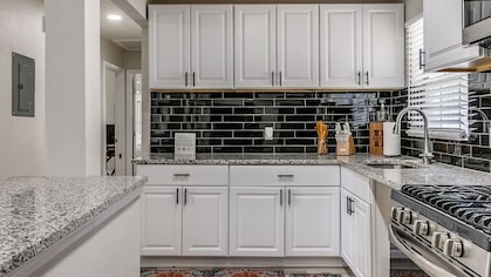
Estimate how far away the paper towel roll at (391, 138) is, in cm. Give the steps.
Edge pixels: (391, 121), (392, 156)
Actual span ≈ 28.8 cm
Span in pixels = √((392 - 391)² + (156 - 121)²) = 35 px
Focal length ≈ 470 px
Distance = focal length · actual span / span in pixels = 470 · 28.8 / 35 = 386.7 cm
